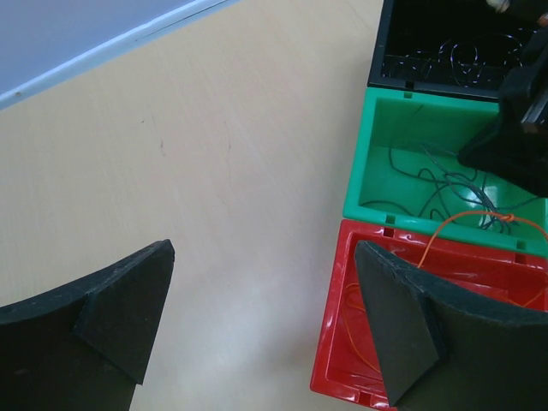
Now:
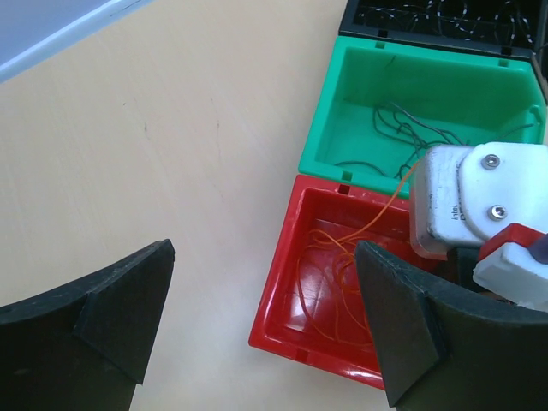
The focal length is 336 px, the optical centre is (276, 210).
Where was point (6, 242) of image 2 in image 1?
[26, 244]
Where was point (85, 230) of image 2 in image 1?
[102, 237]
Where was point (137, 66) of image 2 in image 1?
[161, 86]
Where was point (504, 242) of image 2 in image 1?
moved
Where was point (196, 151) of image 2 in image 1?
[212, 168]
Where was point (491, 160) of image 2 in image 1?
moved
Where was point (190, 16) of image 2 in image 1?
[213, 43]
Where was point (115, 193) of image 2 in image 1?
[133, 203]
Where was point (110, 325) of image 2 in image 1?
on the gripper
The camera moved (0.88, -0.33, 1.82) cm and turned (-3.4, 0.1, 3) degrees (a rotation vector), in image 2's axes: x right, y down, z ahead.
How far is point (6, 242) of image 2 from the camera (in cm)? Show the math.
In image 1: (26, 244)
Lens distortion: small
Without the rotation = (26, 244) rotated by (3.4, -0.1, -3) degrees = (28, 237)
Parallax in x = 28 − 6 = 22 px
Pixels from centre = 28 − 276 = -248 px
Depth = (focal length × move right − pixels from centre × move ahead) ÷ parallax = (336 × 0.88 − (-248) × 1.82) ÷ 22 = (295.68 − (-451.36)) ÷ 22 = 747.04 ÷ 22 = 34.0 cm
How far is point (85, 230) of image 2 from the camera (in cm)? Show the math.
In image 1: (102, 237)
Lens distortion: small
Without the rotation = (102, 237) rotated by (3.4, -0.1, -3) degrees = (103, 226)
Parallax in x = 103 − 85 = 18 px
Pixels from centre = 103 − 276 = -173 px
Depth = (focal length × move right − pixels from centre × move ahead) ÷ parallax = (336 × 0.88 − (-173) × 1.82) ÷ 18 = (295.68 − (-314.86)) ÷ 18 = 610.54 ÷ 18 = 33.9 cm
